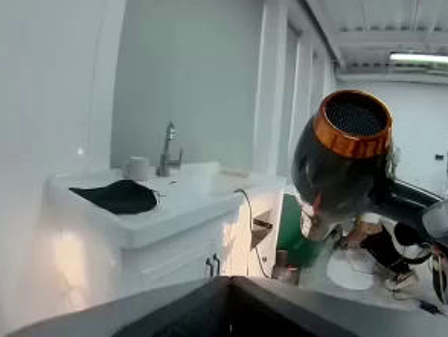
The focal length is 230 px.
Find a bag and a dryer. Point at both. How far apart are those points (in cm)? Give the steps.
Bag: pixel (116, 197), depth ~ 60.7 cm
Dryer: pixel (348, 147), depth ~ 16.0 cm
Gap across the image ~ 41.4 cm
Depth gap = 60.7 - 16.0 = 44.7 cm
Straight-line distance = sqrt(gap across the image**2 + depth gap**2) = sqrt(41.4**2 + 44.7**2) = 60.9 cm
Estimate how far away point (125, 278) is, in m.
0.46
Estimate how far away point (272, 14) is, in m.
2.07
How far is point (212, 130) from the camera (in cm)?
163.0
